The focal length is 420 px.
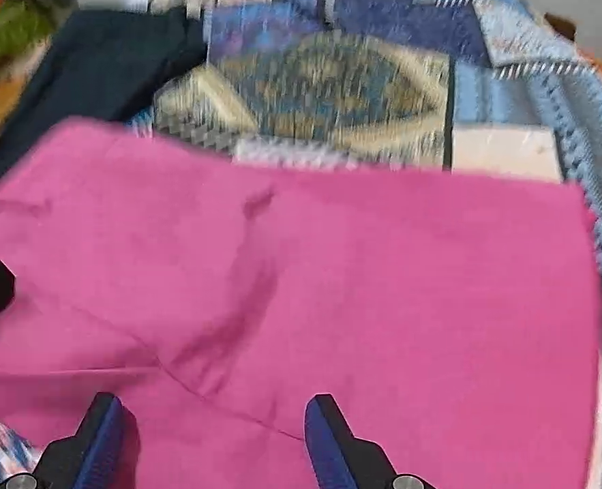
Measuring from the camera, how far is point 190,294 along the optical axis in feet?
0.489

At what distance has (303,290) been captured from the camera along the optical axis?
0.172 meters

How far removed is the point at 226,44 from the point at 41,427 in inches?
22.87

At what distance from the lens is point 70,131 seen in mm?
240

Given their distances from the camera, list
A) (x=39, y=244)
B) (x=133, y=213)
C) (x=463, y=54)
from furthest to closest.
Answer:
(x=463, y=54) → (x=133, y=213) → (x=39, y=244)

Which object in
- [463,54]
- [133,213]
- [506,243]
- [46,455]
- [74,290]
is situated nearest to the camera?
[46,455]

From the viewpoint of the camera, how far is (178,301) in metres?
0.145

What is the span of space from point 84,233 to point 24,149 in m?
0.266

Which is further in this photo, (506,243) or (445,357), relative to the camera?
(506,243)

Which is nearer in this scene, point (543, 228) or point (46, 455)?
point (46, 455)

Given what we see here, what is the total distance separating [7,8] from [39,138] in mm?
1389

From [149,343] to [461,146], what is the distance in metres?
0.283

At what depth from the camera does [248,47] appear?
0.554 metres

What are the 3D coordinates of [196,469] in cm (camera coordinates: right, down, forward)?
(-2.7, 6.1, 10.0)

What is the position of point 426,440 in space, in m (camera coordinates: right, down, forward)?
(0.045, 0.063, 0.126)

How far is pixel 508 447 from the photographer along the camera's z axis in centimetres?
12.5

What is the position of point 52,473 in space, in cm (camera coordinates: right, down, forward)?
(-4.9, 4.6, 6.5)

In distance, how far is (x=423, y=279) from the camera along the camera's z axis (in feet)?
0.612

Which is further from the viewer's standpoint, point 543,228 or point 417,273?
point 543,228

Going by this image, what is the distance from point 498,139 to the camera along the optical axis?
1.035 ft

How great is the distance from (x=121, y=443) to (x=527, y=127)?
0.374 m

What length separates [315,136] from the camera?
0.311 meters

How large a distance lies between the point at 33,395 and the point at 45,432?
12 millimetres
